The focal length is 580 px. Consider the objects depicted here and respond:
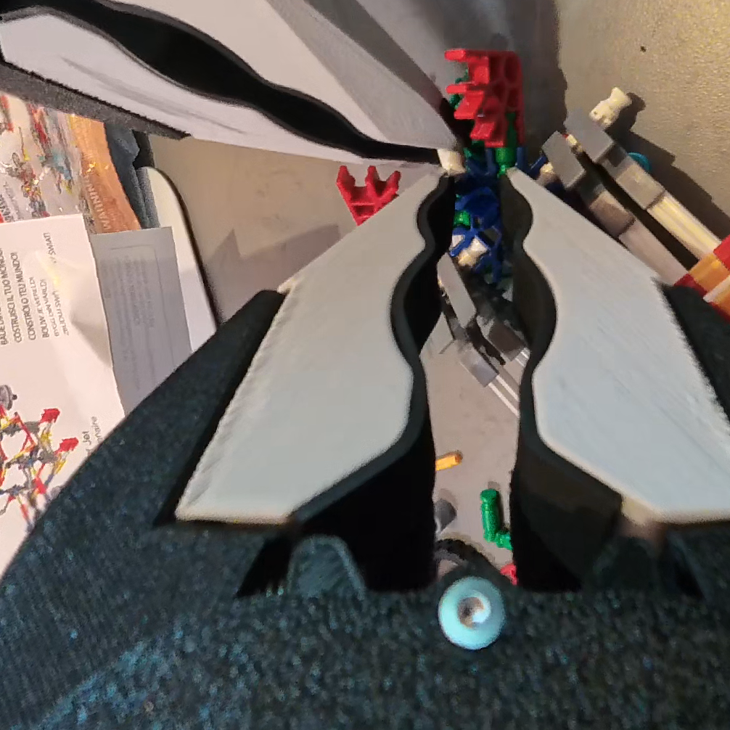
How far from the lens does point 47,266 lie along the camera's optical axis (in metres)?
0.188

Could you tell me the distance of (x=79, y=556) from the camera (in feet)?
0.237

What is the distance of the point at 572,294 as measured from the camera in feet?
0.290

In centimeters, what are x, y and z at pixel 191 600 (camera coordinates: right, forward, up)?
(-1.5, 6.6, -2.1)

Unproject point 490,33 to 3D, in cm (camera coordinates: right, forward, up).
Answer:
(3.6, 15.1, 9.7)

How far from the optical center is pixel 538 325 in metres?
0.100

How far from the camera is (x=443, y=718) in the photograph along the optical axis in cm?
5.2

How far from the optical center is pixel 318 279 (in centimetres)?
10.0

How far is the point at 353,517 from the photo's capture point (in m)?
0.073

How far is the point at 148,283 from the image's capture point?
26.7cm

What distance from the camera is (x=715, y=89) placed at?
0.373ft
